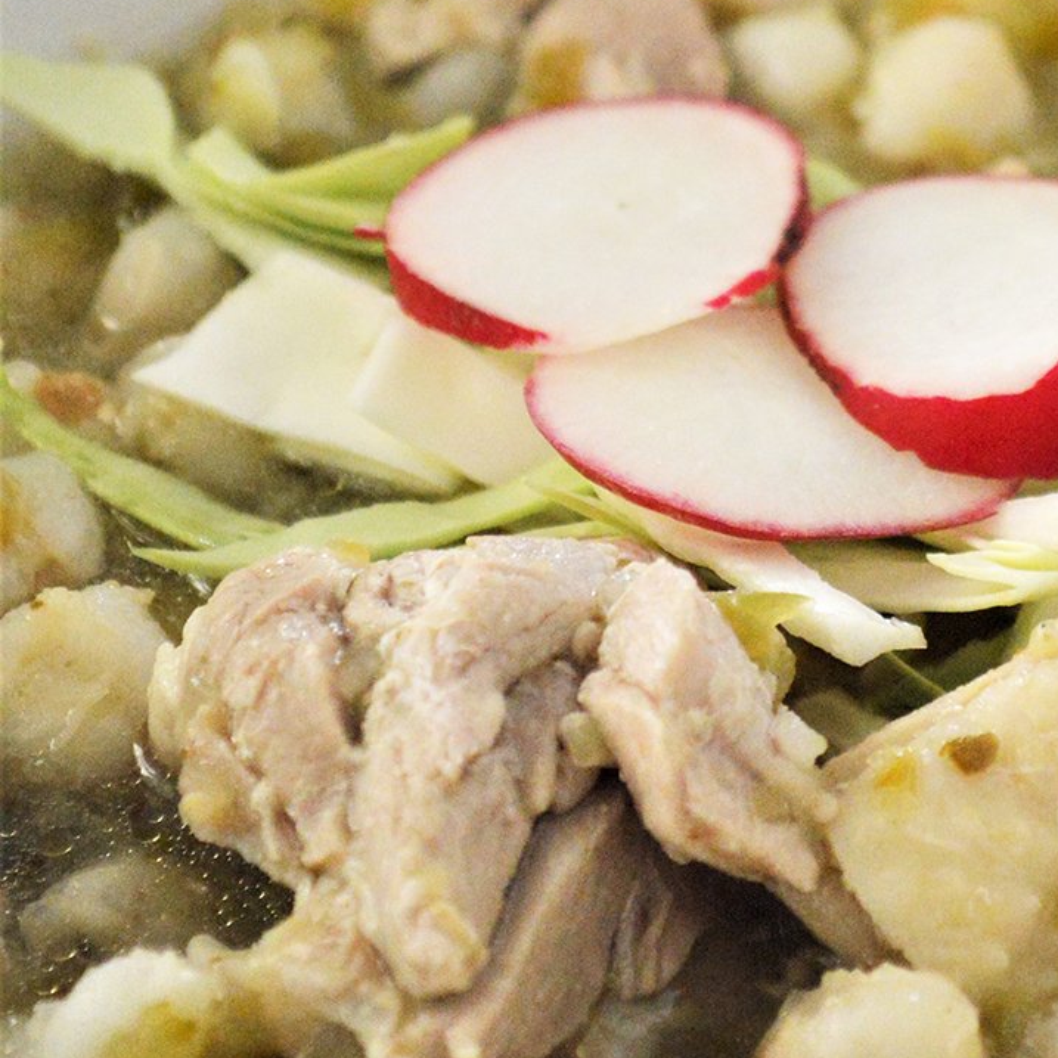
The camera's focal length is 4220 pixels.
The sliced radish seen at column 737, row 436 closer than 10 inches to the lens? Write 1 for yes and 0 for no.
0

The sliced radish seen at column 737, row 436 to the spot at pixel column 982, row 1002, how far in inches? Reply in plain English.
The distance from the sliced radish seen at column 737, row 436 to the spot at pixel column 982, row 1002 is 2.0 inches.

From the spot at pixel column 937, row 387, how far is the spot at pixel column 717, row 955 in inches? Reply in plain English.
Going straight from the spot at pixel column 937, row 387 to the spot at pixel column 717, row 955 covers 1.9 inches.

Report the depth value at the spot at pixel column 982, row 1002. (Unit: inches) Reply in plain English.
The z-distance from the camera to the spot at pixel column 982, row 1002 is 10.9 inches.

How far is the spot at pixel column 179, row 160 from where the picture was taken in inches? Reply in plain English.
The z-distance from the camera to the spot at pixel column 179, row 160 is 13.6 inches.

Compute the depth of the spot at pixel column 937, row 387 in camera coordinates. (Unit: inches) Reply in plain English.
Looking through the camera, the spot at pixel column 937, row 387 is about 12.2 inches away.

